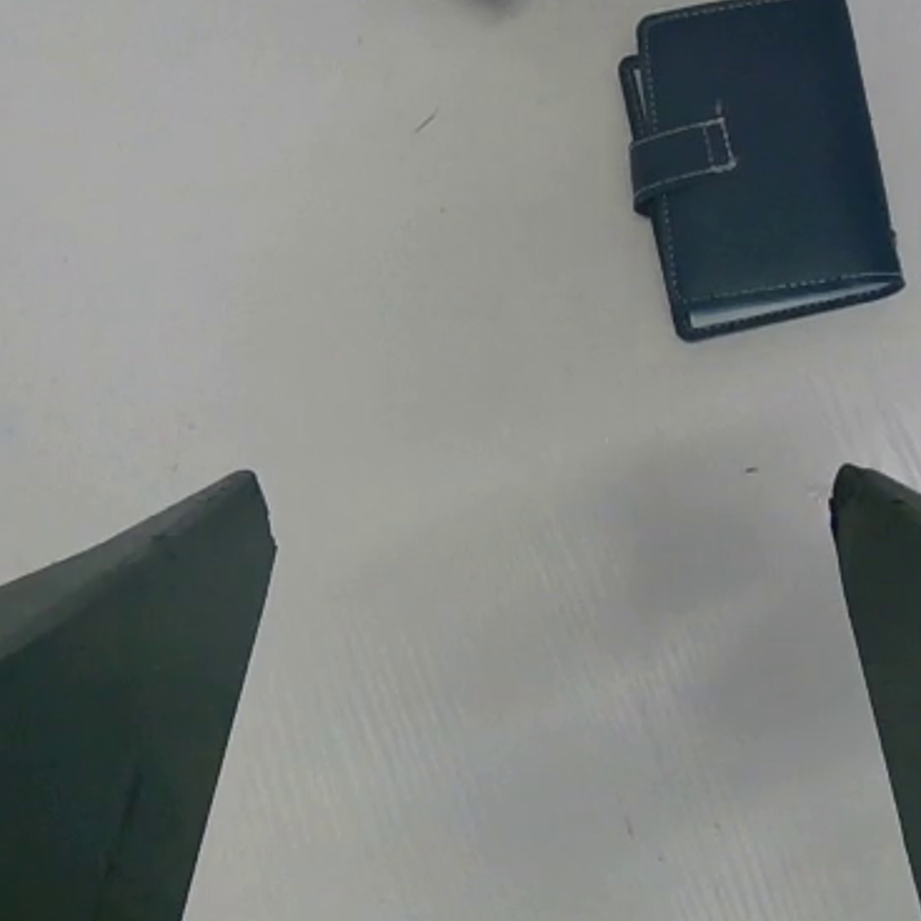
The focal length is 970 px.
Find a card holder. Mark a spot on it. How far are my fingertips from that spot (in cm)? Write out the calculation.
Where the fingertips would meet: at (552, 476), depth ≈ 14.9 cm
Card holder: at (769, 158), depth ≈ 31.9 cm
Ahead = object depth − fingertip depth = 31.9 − 14.9 = 17.0 cm
Right of the fingertips ≈ 7.0 cm
Down from the fingertips ≈ -8.4 cm
Distance = √(ahead² + right² + down²) = √(17.0² + 7.0² + (-8.4)²) = 20.2 cm
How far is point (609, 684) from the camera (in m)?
0.334
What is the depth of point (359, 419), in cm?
37.0
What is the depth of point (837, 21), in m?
0.328
